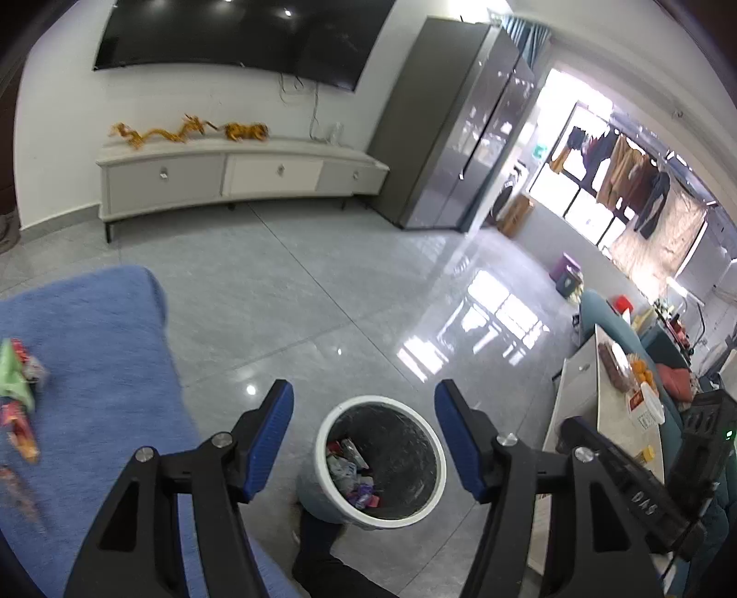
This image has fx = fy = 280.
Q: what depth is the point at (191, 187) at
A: 1069 millimetres.
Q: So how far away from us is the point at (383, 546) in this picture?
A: 539 millimetres.
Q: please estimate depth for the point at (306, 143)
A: 1532 millimetres.
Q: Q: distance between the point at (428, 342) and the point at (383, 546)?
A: 843 millimetres.
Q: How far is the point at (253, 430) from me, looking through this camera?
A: 86 millimetres.
